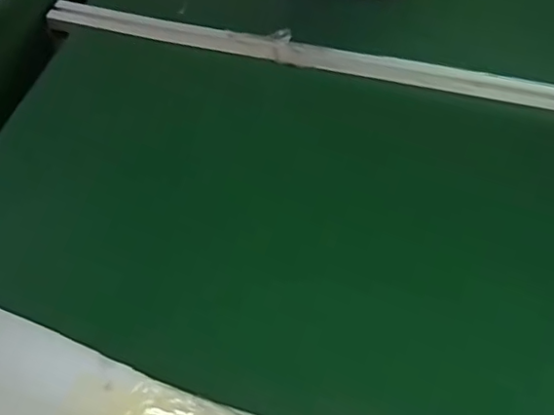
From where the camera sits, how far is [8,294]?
61.5cm

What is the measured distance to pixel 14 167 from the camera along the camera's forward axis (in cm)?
60.9

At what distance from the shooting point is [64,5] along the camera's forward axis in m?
0.732

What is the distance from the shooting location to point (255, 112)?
69.4cm

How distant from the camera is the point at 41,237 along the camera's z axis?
637 millimetres

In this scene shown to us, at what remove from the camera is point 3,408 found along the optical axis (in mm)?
433

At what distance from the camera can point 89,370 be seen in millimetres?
452

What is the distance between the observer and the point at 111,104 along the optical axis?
670 millimetres
